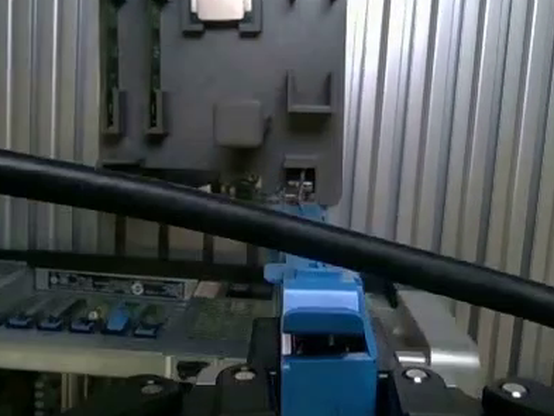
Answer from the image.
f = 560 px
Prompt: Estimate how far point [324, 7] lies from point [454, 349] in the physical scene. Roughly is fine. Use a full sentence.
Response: The estimated distance from point [324, 7] to point [454, 349] is 28 centimetres.

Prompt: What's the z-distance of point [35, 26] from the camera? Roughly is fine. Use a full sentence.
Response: The distance between the lens and point [35, 26] is 46 centimetres.

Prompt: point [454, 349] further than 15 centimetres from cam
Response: Yes.

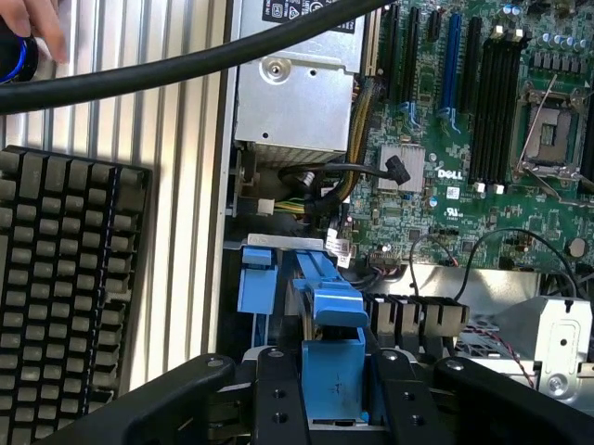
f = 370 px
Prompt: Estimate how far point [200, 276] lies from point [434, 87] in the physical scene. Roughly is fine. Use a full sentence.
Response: The estimated distance from point [200, 276] to point [434, 87] is 30 centimetres.

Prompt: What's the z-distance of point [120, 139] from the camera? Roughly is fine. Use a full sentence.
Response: The distance between the lens and point [120, 139] is 35 centimetres.

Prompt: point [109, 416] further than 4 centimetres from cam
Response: Yes.

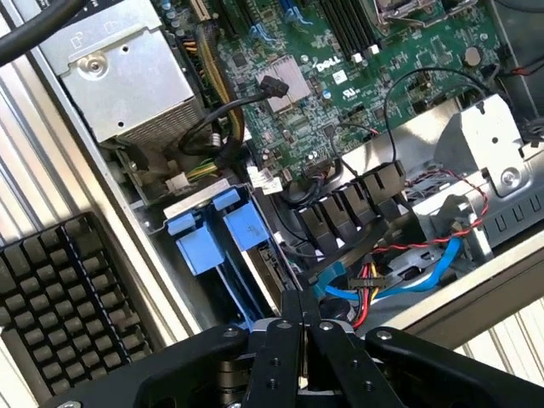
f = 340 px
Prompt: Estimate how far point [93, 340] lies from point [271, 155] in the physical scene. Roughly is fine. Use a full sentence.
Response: The estimated distance from point [93, 340] to point [271, 155] is 26 centimetres.

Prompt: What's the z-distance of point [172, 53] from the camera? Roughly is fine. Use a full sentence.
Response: The distance between the lens and point [172, 53] is 19 centimetres.

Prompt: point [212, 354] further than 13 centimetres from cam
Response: No.

